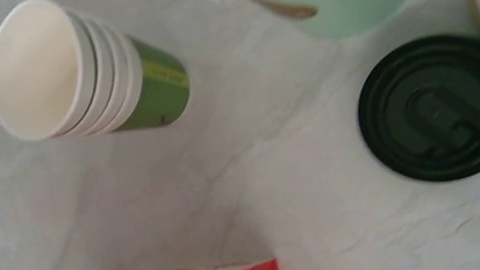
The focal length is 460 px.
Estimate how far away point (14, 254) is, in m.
0.556
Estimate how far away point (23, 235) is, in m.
0.545
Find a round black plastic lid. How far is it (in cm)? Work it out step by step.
Pixel: (443, 99)
Edges: (441, 36), (441, 180)
Size in pixels = 180 − 36 = 144 px
True size ≈ 8.7 cm
Distance from the camera = focal length × true size ÷ size in pixels = 460 × 8.7 ÷ 144 = 27.8 cm
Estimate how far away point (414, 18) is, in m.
0.309
